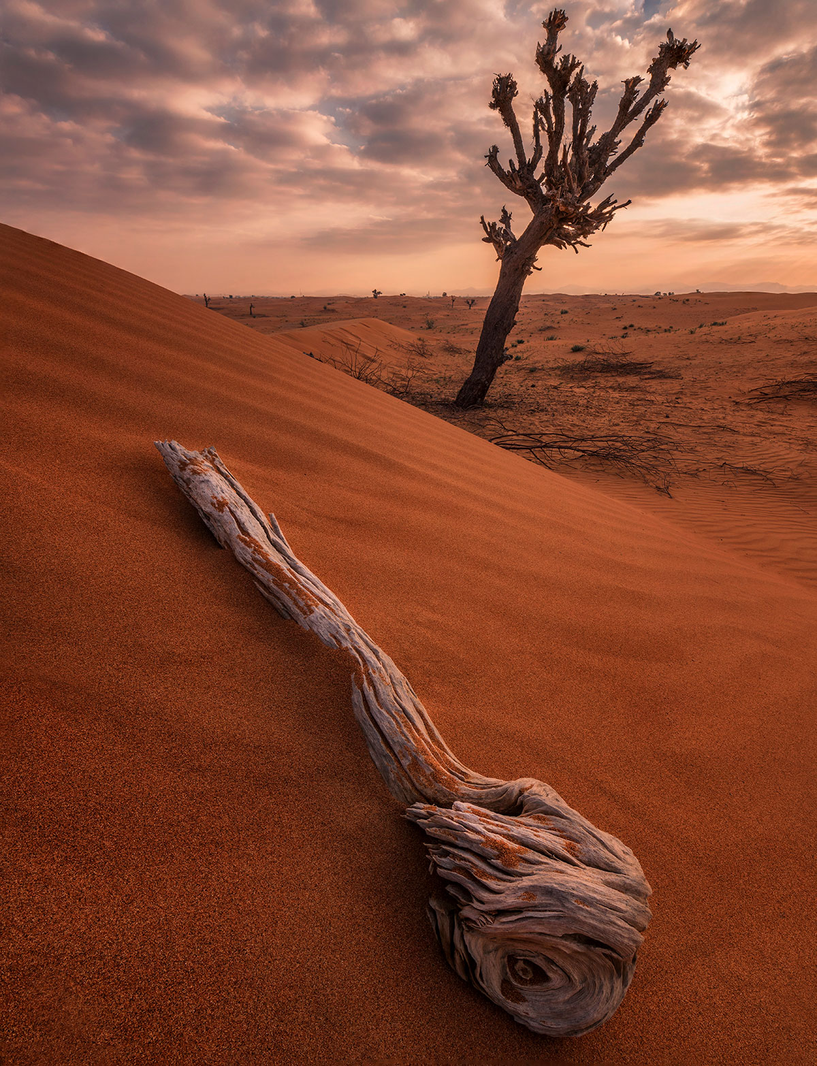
> Tell me the distance from the viewpoint to the twisted driftwood log. Give it in m.
approx. 1.23 metres
